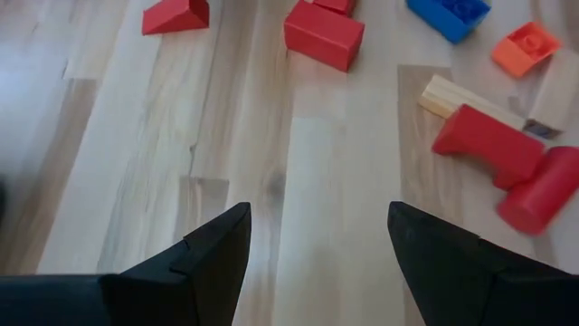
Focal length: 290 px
Determine whether the orange block at (529, 44) is down or up from the red block at (473, 135) in the image.

up

Is the direct distance between the wood block at (443, 98) and the gripper's fingertips over 10 cm? Answer yes or no.

yes

which direction does the red block at (473, 135) need to go to line up with the gripper, right or left as seen in the picture?

left

